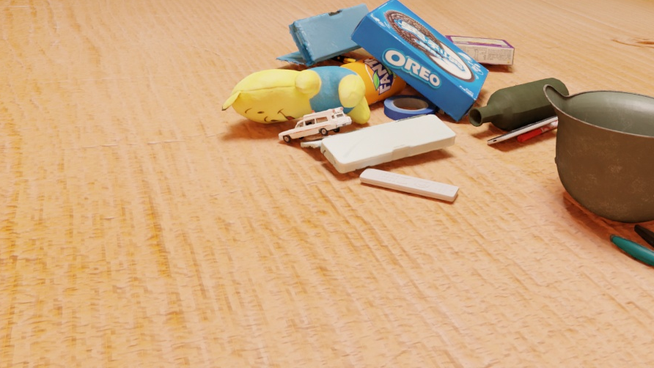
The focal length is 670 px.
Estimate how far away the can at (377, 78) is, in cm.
118.3
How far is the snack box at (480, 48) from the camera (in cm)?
148.8
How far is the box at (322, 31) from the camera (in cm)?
138.9
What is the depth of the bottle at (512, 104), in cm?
113.3
